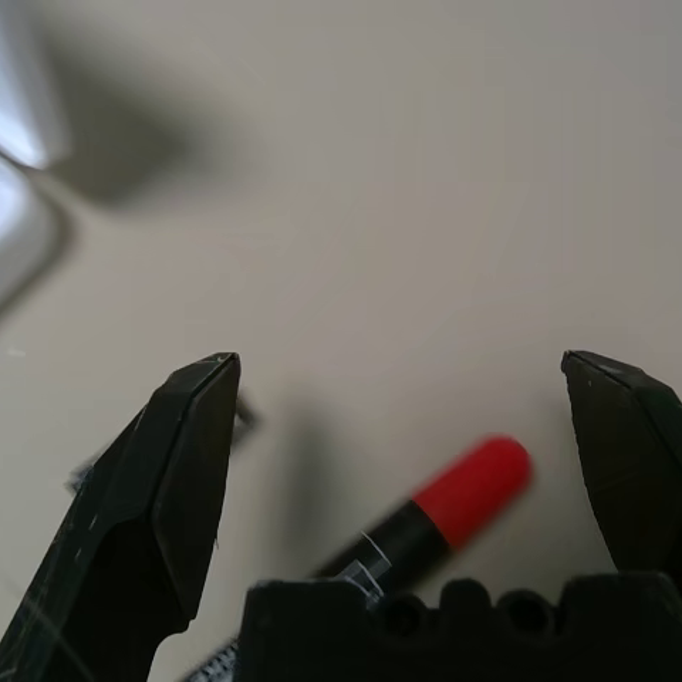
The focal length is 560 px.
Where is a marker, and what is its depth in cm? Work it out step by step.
Pixel: (453, 507)
Opposite edges: (409, 500), (451, 554)
Size in pixels = sqrt((451 - 409)**2 + (554 - 500)**2) = 68 px
Real size ~ 1.5 cm
Distance = focal length * real size / size in pixels = 560 * 1.5 / 68 = 12.4 cm
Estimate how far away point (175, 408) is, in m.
0.09
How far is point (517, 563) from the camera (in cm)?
14.2
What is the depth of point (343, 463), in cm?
14.9
